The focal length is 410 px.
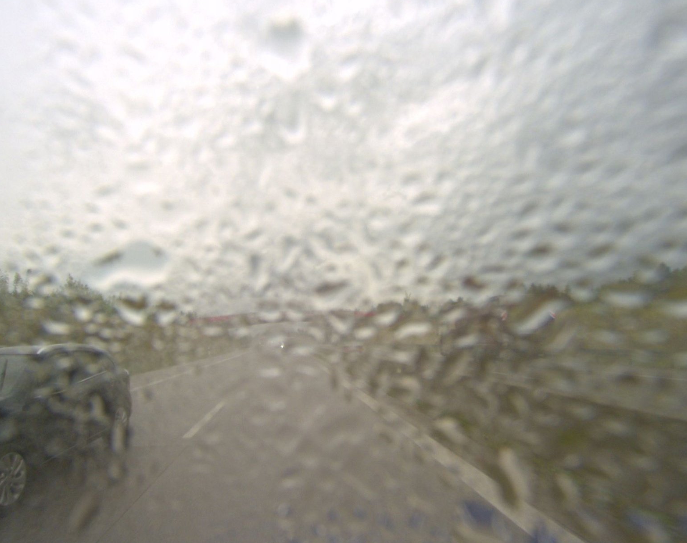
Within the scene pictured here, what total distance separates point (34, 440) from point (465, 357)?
72.8 feet

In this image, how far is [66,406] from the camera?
4016 millimetres

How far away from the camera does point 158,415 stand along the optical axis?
8110mm

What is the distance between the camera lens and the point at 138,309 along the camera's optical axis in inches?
2244

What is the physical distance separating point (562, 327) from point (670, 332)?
37.7 ft

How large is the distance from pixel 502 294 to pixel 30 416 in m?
17.6

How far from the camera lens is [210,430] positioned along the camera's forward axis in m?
7.02

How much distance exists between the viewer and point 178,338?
5315cm

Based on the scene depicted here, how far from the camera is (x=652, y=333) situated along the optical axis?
26.0m

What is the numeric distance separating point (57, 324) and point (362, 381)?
78.1 ft

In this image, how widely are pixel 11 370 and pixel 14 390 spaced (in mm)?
933

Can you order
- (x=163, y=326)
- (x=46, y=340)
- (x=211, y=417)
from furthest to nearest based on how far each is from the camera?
1. (x=163, y=326)
2. (x=46, y=340)
3. (x=211, y=417)

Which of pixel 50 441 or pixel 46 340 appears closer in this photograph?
pixel 50 441

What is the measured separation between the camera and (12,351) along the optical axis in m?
17.6

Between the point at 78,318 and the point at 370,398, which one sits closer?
the point at 370,398

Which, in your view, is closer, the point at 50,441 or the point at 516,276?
the point at 50,441

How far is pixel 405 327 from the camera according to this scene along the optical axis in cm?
7883

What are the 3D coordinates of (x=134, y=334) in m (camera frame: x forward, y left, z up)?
(38.39, 21.33, -6.21)

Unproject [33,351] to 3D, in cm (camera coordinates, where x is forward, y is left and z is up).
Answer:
(1764, 1516, -371)

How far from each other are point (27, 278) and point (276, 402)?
30.2m

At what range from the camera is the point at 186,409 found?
9.11 meters

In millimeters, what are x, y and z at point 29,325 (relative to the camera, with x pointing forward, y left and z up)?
(22462, 19389, -3145)

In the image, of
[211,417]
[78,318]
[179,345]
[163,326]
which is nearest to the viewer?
[211,417]
